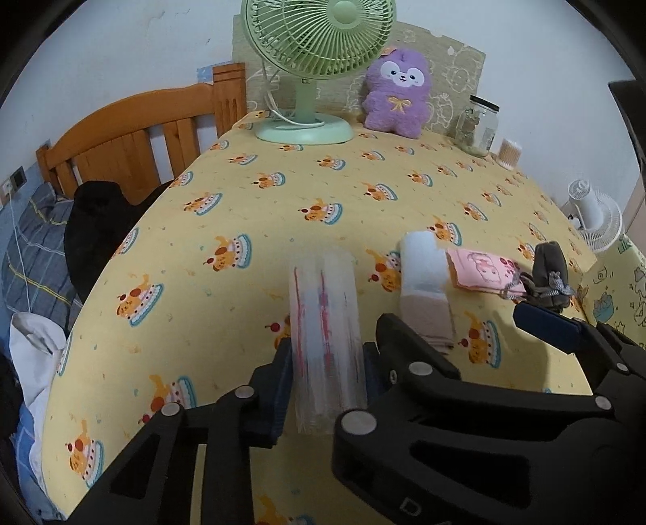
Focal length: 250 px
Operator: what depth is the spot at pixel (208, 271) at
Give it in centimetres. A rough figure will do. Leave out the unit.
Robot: 16
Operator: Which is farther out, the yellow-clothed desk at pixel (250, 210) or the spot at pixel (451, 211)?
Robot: spot at pixel (451, 211)
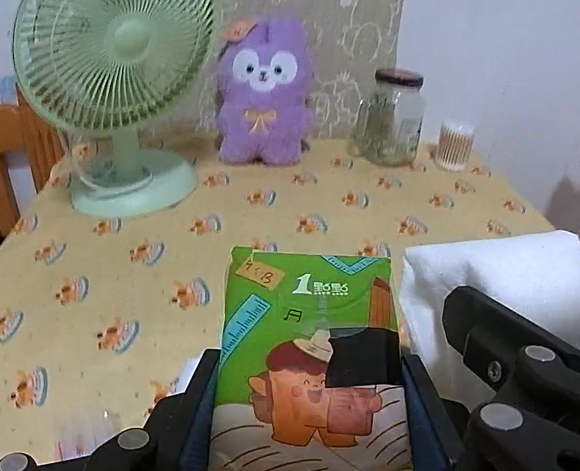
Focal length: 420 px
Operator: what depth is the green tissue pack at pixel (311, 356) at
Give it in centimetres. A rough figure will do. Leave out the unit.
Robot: 10
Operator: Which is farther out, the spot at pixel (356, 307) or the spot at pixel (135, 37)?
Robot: spot at pixel (135, 37)
